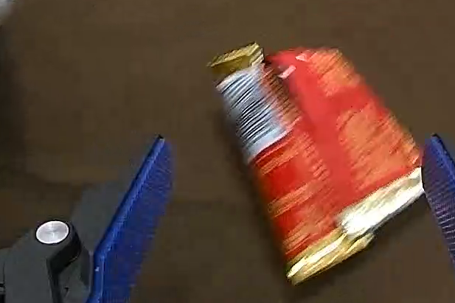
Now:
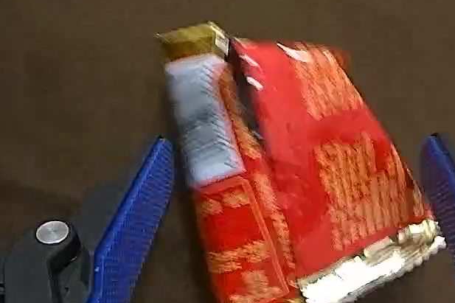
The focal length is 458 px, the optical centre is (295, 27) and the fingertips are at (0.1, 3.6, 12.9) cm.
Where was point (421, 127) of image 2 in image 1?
[422, 129]
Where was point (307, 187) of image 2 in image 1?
[333, 143]
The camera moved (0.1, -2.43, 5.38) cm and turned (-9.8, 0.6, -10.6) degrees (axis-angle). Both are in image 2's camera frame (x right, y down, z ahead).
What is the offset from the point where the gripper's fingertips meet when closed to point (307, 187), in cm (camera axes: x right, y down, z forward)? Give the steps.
Same point in image 1: (333, 143)
Lens distortion: small
Without the rotation = (333, 143) rotated by (9.8, -0.6, 10.6) degrees = (313, 67)
Parallax in y = 67 - 187 = -120 px
Pixels from centre = 67 - 27 = 40 px
Depth = (focal length * move down - pixels from centre * move ahead) / parallax = (458 * (-2.43) - 40 * 5.38) / (-120) = (-1112.94 - 215.2) / (-120) = -1328.14 / (-120) = 11.1 cm
Right of the camera ~ 0.3 cm
Down from the camera ~ 4.0 cm
Offset = (right, down, depth) - fingertips = (0.3, 4.0, 11.1) - (0.1, 3.6, 12.9) = (0.2, 0.4, -1.8) cm
Between the fingers? yes
